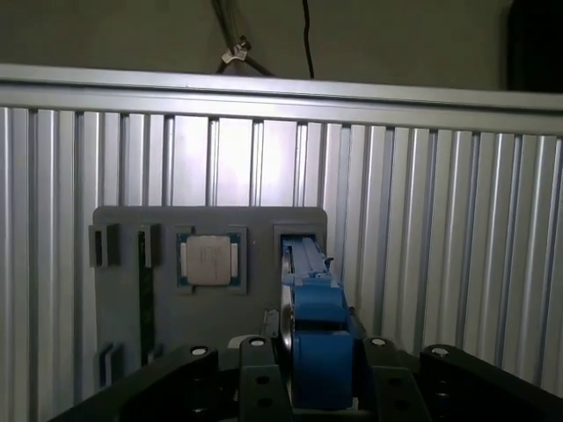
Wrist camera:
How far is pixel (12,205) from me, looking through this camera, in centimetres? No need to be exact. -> Somewhere near 31 cm.
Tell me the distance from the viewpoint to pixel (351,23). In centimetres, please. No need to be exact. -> I'd say 107 cm.
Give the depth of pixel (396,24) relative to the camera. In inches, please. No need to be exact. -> About 42 in from the camera.
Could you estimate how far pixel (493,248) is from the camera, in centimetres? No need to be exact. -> About 32 cm from the camera.
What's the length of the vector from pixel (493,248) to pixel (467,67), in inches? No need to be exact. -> I get 39 in.
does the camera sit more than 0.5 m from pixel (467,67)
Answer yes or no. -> Yes.
